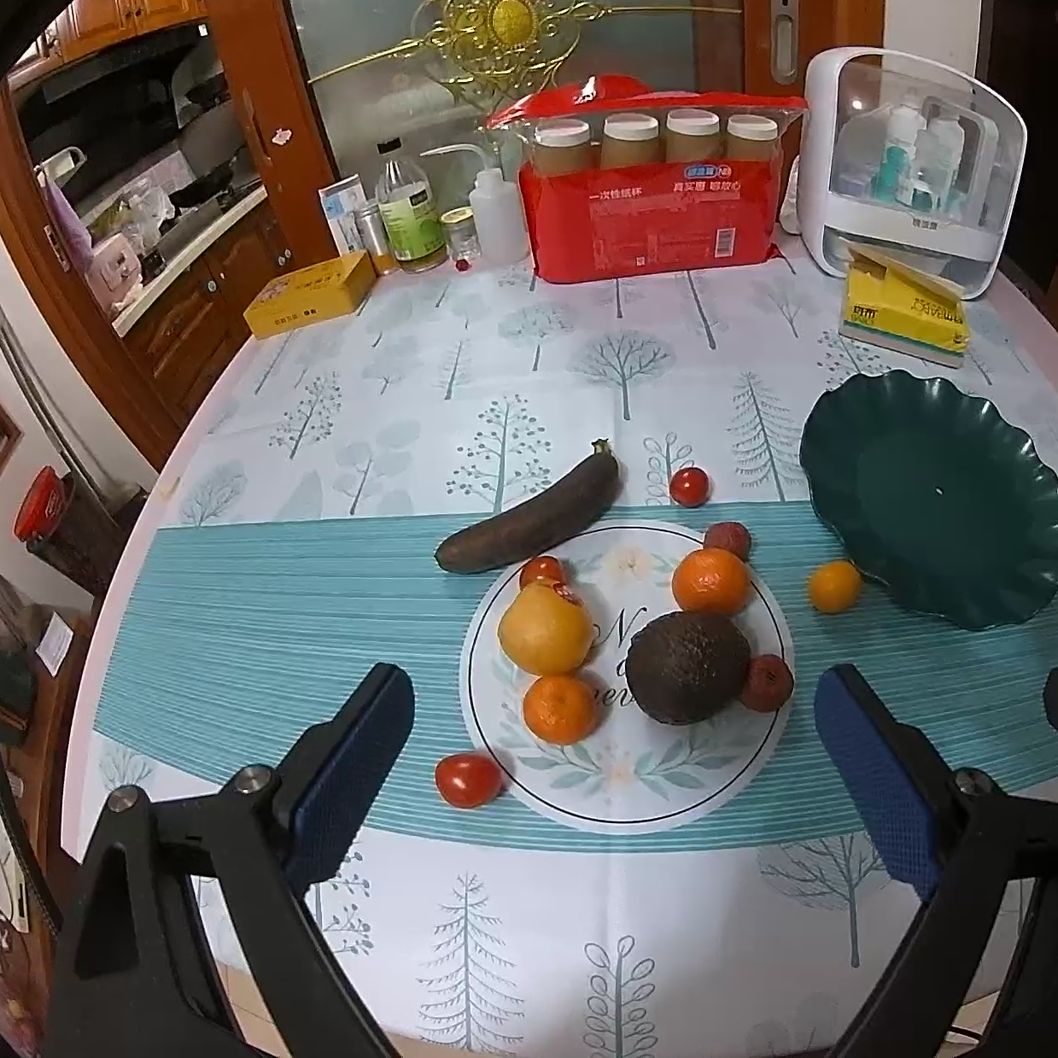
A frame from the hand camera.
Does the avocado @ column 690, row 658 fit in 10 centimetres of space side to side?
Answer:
yes
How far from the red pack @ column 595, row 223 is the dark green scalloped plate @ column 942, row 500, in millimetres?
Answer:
~422 millimetres
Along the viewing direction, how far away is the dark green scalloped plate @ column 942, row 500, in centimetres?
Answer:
Somewhere near 34.2 centimetres.
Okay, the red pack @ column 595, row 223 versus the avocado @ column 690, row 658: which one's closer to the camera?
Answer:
The avocado is the nearer one.
